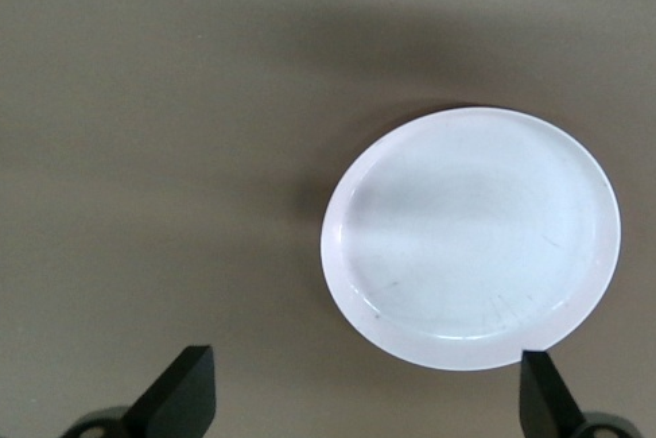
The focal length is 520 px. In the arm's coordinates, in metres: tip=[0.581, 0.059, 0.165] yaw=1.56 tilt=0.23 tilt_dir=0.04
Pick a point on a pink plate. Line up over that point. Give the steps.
Pink plate: at (470, 237)
Going straight down, the gripper lands at: (382, 179)
Gap right in the image ~ 0.056 m
Gap up in the image ~ -0.043 m
Image right, in the arm's axes = (cos(yaw), sin(yaw)) = (cos(1.56), sin(1.56)) = (0.011, 1.000)
Image up, in the arm's axes = (-sin(yaw), cos(yaw)) = (-1.000, 0.011)
Move = gap right * image right + gap up * image up = 0.056 * (0.011, 1.000) + (-0.043) * (-1.000, 0.011) = (0.044, 0.056) m
New position = tip + move = (0.581, 0.059) + (0.044, 0.056) = (0.625, 0.115) m
Distance to move = sqrt(0.044**2 + 0.056**2) = 0.071 m
Lined up already (within 0.02 m)? 0.071 >= 0.02, so no
